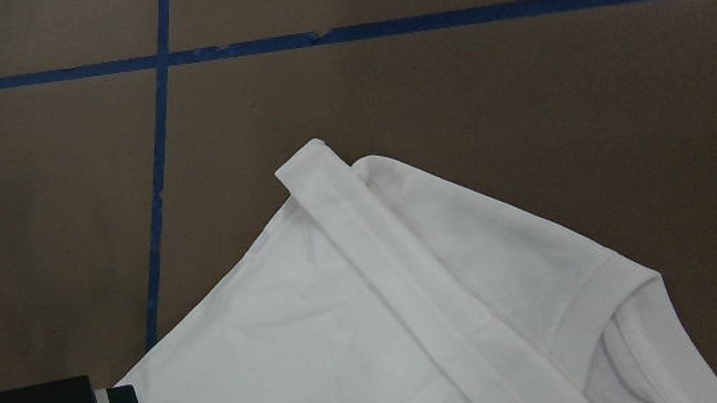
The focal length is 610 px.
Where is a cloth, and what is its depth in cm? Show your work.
Pixel: (422, 369)
Edge pixels: (157, 346), (692, 346)
Apparent span = 692 - 157 = 535 px
Physical span ≈ 33.1 cm
Distance = focal length * physical span / apparent span = 610 * 33.1 / 535 = 37.7 cm
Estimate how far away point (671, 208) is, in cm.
32.4
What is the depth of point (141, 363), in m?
0.452
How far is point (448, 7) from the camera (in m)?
0.377
